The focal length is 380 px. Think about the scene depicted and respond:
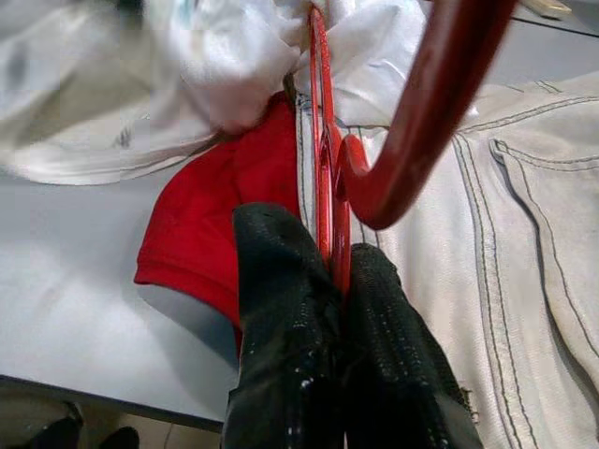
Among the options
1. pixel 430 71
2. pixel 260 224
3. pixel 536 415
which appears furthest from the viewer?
pixel 536 415

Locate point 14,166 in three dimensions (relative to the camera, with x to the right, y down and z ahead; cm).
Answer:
(-18.5, -3.6, 24.3)

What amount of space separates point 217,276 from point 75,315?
0.072 m

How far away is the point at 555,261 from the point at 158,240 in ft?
0.665

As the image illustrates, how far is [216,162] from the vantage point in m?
0.264

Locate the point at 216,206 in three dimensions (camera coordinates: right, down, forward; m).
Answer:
(-0.052, -0.010, 0.236)

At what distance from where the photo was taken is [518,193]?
20.0 centimetres

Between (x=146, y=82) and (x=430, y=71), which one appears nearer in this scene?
(x=430, y=71)

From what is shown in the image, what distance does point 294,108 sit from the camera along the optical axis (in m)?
0.260

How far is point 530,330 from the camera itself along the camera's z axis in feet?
0.515

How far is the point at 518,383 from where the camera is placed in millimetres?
143

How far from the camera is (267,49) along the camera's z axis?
225mm

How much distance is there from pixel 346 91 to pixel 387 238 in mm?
91

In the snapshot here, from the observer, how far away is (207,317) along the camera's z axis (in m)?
0.198

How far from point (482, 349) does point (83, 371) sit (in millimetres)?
172

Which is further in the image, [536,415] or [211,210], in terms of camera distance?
[211,210]

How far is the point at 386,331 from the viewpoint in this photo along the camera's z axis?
6.1 cm

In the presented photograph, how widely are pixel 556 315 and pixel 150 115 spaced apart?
27.8cm

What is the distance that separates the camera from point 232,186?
24.8 cm

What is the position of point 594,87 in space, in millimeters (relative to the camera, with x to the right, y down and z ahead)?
(220, -100, 281)

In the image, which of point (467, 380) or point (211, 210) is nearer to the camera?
point (467, 380)

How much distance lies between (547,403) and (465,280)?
5.3cm

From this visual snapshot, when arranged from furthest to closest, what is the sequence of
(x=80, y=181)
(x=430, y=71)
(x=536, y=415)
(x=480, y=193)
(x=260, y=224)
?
(x=80, y=181), (x=480, y=193), (x=536, y=415), (x=260, y=224), (x=430, y=71)
